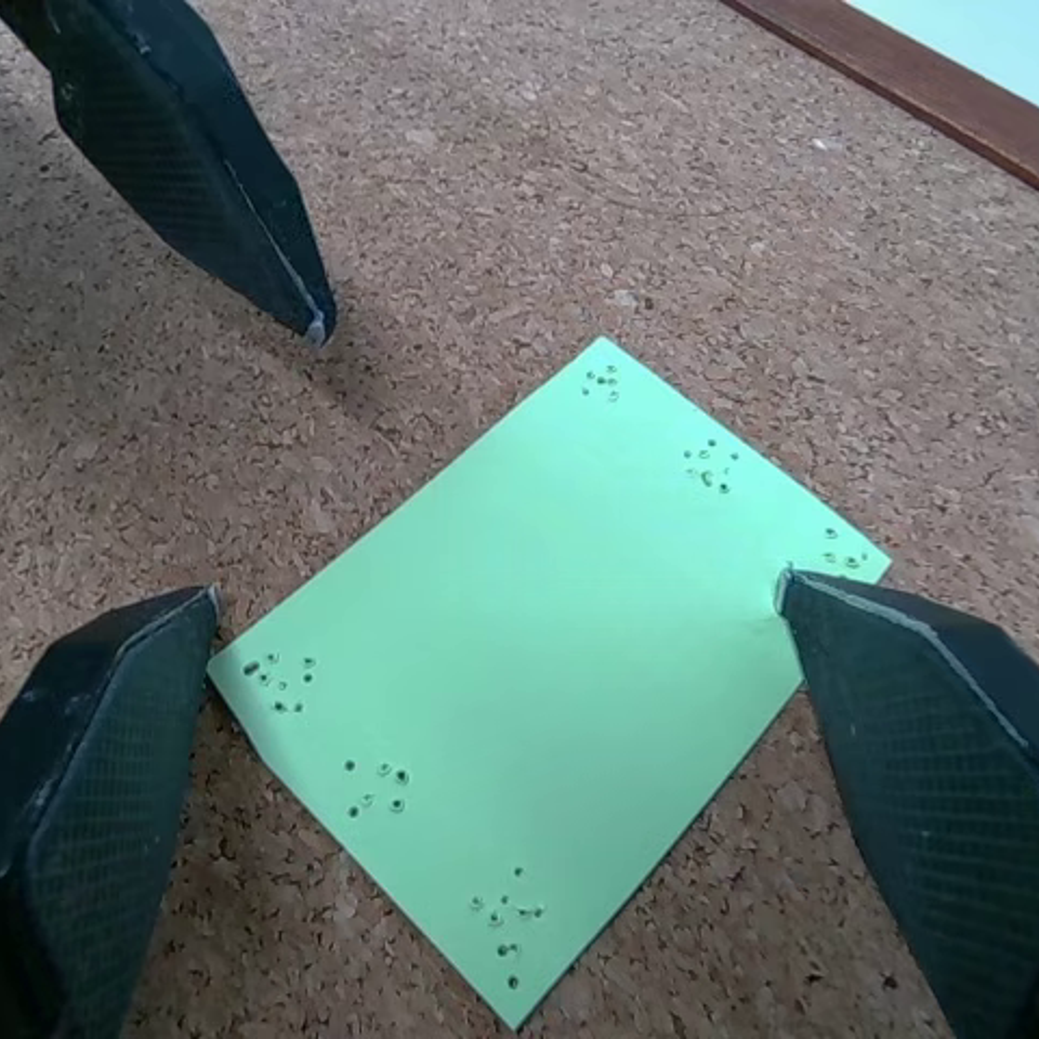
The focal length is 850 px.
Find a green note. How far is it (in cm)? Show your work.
Pixel: (509, 693)
Endpoints: (420, 492), (707, 801)
Span in pixels = √((707 − 420)² + (801 − 492)²) = 422 px
Actual span ≈ 5.2 cm
Distance = focal length × actual span ÷ span in pixels = 850 × 5.2 ÷ 422 = 10.5 cm
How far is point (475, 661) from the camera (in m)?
0.102
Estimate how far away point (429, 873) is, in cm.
8.9
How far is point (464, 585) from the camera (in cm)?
10.7
